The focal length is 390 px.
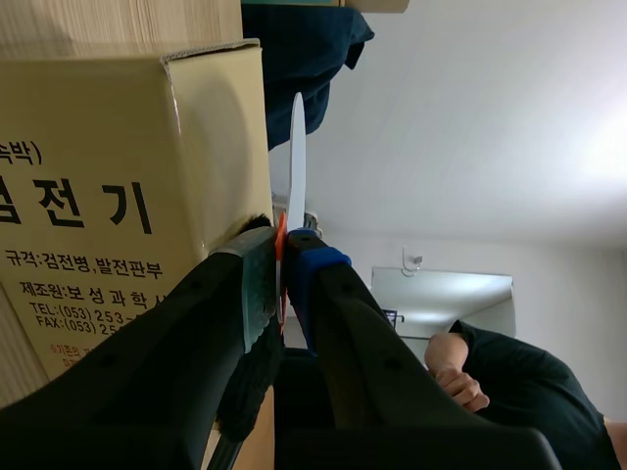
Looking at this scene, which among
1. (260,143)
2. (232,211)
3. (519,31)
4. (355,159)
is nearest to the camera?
(232,211)

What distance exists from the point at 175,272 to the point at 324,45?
0.450 m

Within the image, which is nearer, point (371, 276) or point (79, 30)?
point (79, 30)

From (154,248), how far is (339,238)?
2529 mm

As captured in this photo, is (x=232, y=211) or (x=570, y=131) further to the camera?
(x=570, y=131)

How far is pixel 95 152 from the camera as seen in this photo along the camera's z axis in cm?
13.0

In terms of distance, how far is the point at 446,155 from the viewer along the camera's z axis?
5.236 feet

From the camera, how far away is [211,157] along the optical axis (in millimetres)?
148

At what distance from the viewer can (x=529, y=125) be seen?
4.445 ft

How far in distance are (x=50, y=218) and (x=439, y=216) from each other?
85.26 inches

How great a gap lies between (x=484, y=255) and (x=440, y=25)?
1.745 metres

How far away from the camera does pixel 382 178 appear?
184.9 centimetres

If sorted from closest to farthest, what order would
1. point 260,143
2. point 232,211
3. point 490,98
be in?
point 232,211, point 260,143, point 490,98

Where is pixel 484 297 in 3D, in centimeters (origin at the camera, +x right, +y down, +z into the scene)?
(116.1, 45.6, 269.1)

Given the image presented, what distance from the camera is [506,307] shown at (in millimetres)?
2447

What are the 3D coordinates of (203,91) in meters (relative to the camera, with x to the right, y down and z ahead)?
(-0.042, -0.051, 0.138)

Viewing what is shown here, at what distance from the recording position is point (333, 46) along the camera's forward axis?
514 mm

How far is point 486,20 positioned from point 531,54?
19.1 cm

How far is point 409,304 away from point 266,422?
8.007ft

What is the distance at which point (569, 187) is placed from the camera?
1.698m

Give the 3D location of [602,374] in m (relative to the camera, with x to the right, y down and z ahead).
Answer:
(1.601, 0.804, 2.135)

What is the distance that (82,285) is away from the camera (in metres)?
0.162

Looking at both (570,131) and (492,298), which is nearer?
(570,131)
